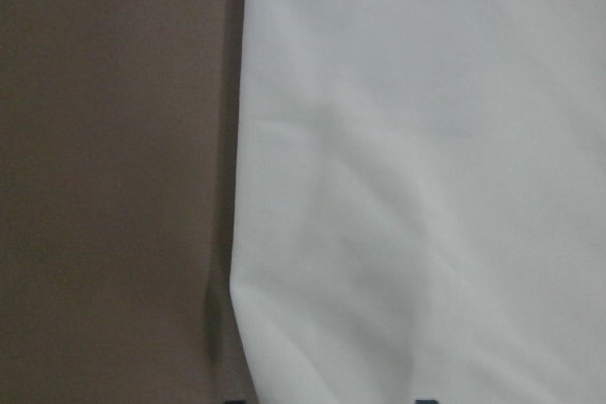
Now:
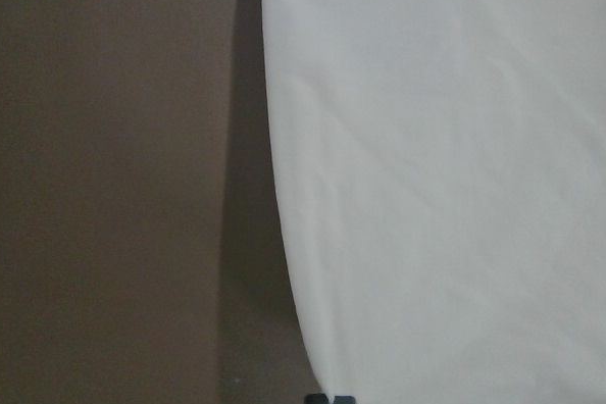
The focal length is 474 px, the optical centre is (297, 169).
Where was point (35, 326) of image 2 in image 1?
out of view
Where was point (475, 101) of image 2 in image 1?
[459, 148]
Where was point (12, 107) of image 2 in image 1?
out of view
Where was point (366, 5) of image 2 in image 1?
[340, 21]
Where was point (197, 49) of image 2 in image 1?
[128, 52]
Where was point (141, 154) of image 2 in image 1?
[44, 173]
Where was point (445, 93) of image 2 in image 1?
[423, 135]
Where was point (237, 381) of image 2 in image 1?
out of view
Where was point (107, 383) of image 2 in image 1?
out of view
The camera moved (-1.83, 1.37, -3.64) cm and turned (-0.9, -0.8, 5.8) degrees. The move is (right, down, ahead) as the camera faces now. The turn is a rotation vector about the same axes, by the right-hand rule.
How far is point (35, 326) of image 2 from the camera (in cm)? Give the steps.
Match in image 1: out of view, so can't triangulate
Depth by eye ≈ 19.7 cm
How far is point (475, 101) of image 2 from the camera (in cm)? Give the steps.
Match in image 1: (459, 148)
Lens distortion: small
With the camera's turn undone = (459, 148) rotated by (0.9, 0.8, -5.8) degrees = (463, 124)
Parallax in y = 124 − 101 = 23 px
Pixels from centre = 124 − 169 = -45 px
Depth = (focal length × move down − pixels from centre × move ahead) / parallax = (474 × 1.37 − (-45) × (-3.64)) / 23 = (649.38 − 163.8) / 23 = 485.58 / 23 = 21.1 cm
